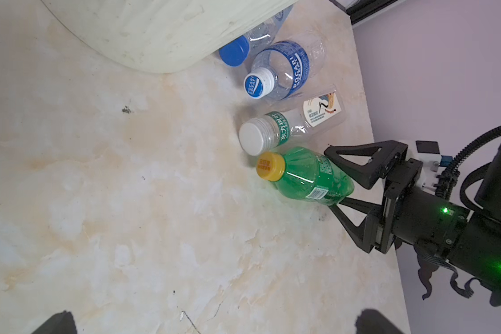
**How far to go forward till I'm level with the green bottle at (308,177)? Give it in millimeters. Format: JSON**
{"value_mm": 242}

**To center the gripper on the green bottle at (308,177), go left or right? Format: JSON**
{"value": "right"}

